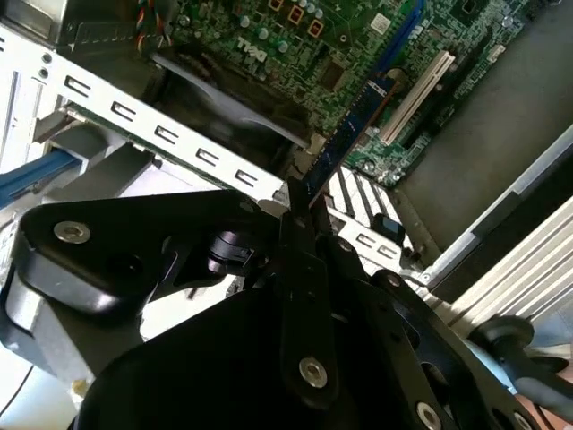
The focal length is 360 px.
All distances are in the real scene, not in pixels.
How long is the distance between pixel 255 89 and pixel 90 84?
0.109m

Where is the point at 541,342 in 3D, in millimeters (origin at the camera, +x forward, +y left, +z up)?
(710, -518, -260)

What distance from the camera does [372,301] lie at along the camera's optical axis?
0.294 ft

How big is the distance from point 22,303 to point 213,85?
13.8 centimetres

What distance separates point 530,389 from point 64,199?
52.0 cm

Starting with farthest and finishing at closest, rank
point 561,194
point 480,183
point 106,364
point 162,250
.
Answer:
point 480,183
point 561,194
point 162,250
point 106,364

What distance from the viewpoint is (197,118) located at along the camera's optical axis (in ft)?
0.605

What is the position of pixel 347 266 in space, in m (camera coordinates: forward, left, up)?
(0.111, -0.020, -0.016)

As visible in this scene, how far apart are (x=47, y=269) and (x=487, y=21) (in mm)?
343

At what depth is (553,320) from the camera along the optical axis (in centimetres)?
67.6

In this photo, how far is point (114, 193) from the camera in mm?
274

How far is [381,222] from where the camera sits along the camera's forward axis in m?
0.229

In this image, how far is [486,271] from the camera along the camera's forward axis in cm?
21.0

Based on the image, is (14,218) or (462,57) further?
(462,57)

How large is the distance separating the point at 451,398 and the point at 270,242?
63mm

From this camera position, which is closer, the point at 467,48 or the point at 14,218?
the point at 14,218

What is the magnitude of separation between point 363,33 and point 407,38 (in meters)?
0.037

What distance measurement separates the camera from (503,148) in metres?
0.247

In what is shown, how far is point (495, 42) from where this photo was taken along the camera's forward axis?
29.0 cm

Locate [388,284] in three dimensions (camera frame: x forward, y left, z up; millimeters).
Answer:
(113, -33, -22)

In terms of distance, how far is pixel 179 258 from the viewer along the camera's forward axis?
0.303 ft

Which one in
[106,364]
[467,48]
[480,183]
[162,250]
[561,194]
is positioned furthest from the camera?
[467,48]

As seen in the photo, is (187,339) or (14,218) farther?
(14,218)
